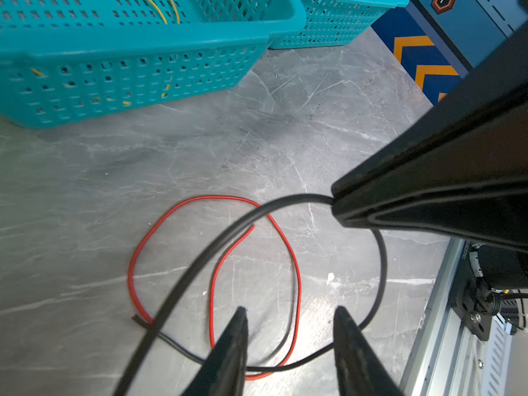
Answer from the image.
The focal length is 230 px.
The left-right offset of the teal basket @ (76, 52) with respect to the end effector is 10.2cm left.
Along the tool axis, the teal basket @ (76, 52) sits beyond the tool tip by 6.2cm.
Judging by the wrist camera, the tool tip reaches alignment with the teal basket @ (76, 52) by moving up.
